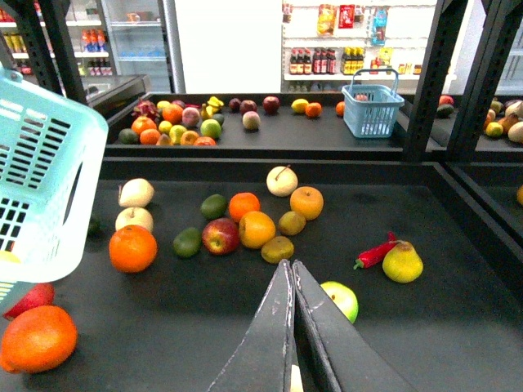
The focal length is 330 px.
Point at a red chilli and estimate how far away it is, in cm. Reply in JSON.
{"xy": [375, 254], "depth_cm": 68.9}
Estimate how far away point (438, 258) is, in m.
0.71
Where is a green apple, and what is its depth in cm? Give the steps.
Pixel: (341, 297)
Endpoints: (330, 281), (357, 314)
Size in pixels = sqrt((357 - 330)^2 + (314 - 281)^2) = 43 px
Actual size ≈ 6.8 cm
Distance from the camera = focal length * actual size / size in pixels = 330 * 6.8 / 43 = 52.2 cm
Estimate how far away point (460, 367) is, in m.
0.51
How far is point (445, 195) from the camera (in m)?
0.89
